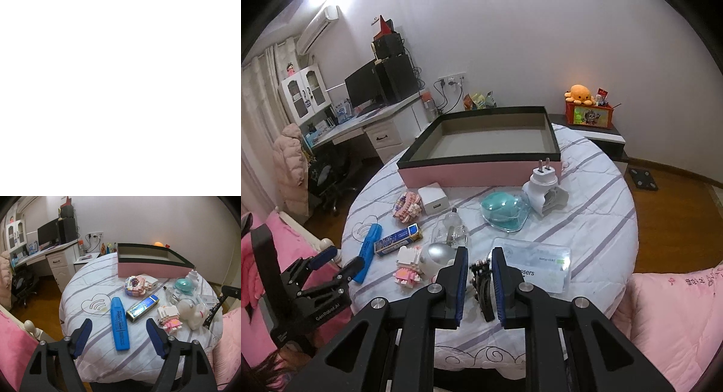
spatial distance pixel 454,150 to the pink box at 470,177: 6 inches
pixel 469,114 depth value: 18 inches
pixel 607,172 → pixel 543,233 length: 7 inches
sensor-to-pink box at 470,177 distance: 12 inches
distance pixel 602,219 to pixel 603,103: 49 inches
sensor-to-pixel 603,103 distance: 37 inches
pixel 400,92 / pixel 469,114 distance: 41 inches
